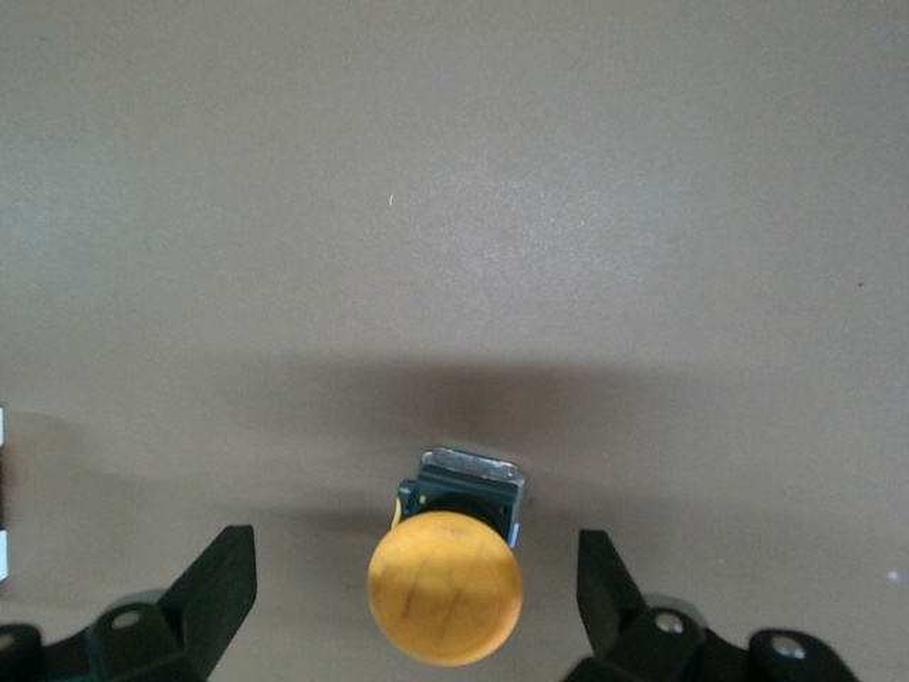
- the yellow button at column 445, row 591 offset left or right (m): right by 0.007
